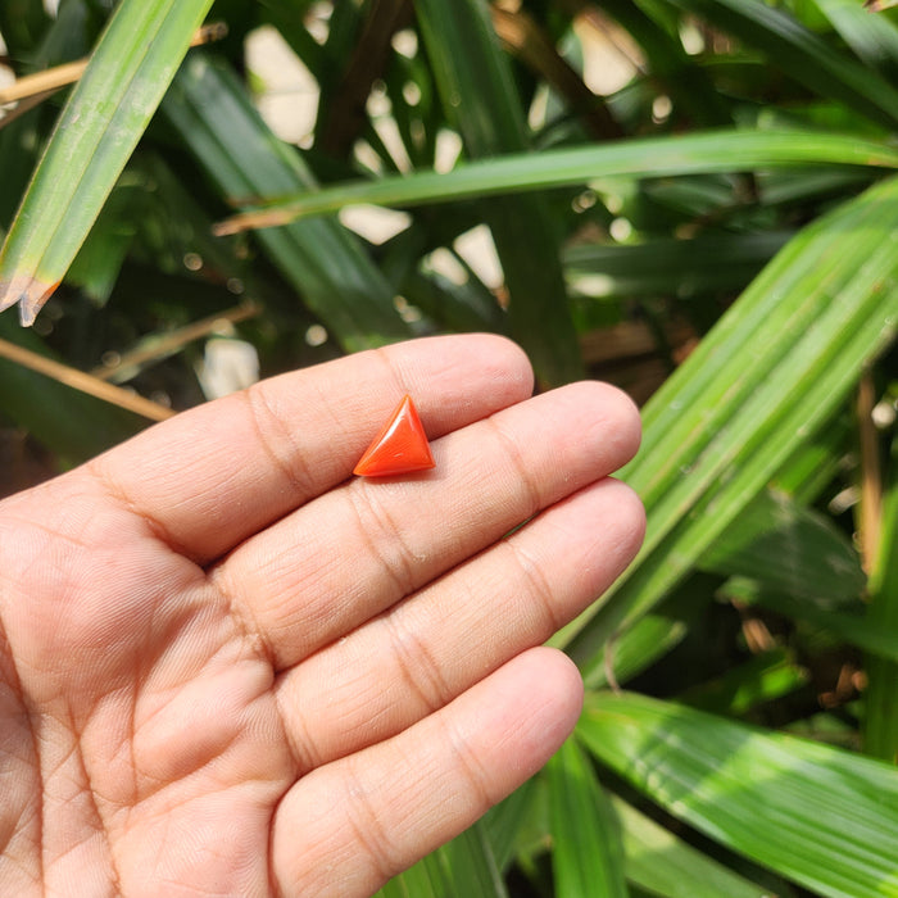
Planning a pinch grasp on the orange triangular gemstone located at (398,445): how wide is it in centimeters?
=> 1.3 centimeters
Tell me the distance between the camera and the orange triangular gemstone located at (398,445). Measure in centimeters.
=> 19.9 centimeters
